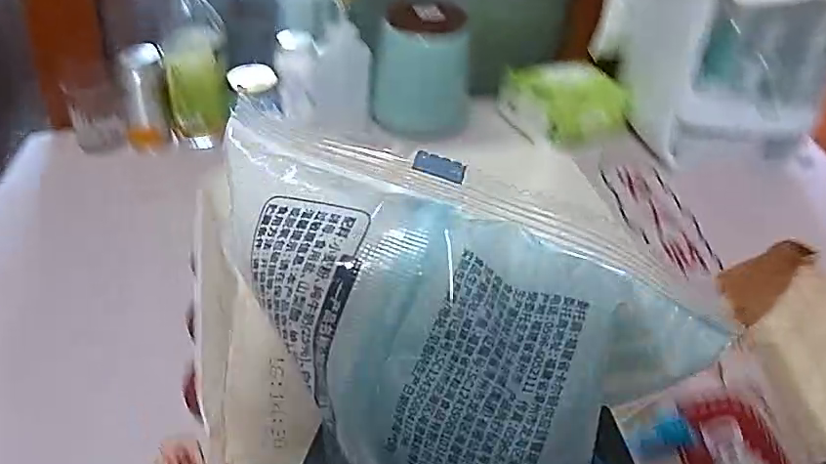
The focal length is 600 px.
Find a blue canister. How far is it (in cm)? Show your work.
Location: (426, 45)
Endpoints: (375, 67), (469, 70)
Span in pixels = √((469 − 375)² + (70 − 67)²) = 94 px
Real span ≈ 10.3 cm
Distance from the camera = focal length × real span ÷ span in pixels = 600 × 10.3 ÷ 94 = 65.7 cm
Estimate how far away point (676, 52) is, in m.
0.604
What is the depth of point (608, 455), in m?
0.100
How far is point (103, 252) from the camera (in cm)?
49.5
